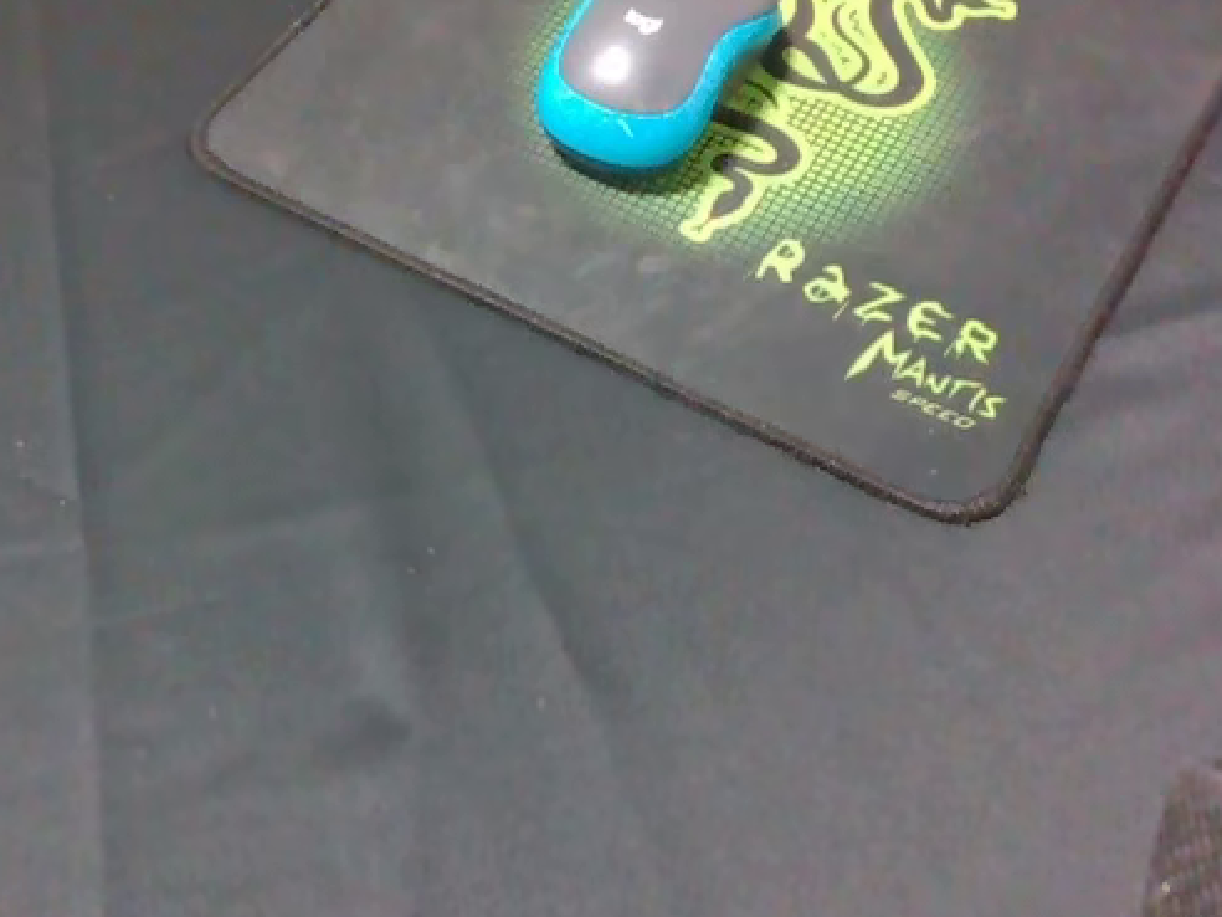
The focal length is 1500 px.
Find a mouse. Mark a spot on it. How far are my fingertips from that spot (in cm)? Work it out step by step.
Where the fingertips would meet: at (497, 892), depth: about 12.4 cm
Mouse: at (656, 60), depth: about 44.4 cm
Ahead = object depth - fingertip depth = 44.4 - 12.4 = 32.0 cm
Right of the fingertips: about 5.6 cm
Down from the fingertips: about -16.6 cm
Straight-line distance = sqrt(ahead^2 + right^2 + down^2) = sqrt(32.0^2 + 5.6^2 + (-16.6)^2) = 36.5 cm
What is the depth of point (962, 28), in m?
0.502
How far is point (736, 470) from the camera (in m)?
0.410
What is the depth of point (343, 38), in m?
0.499
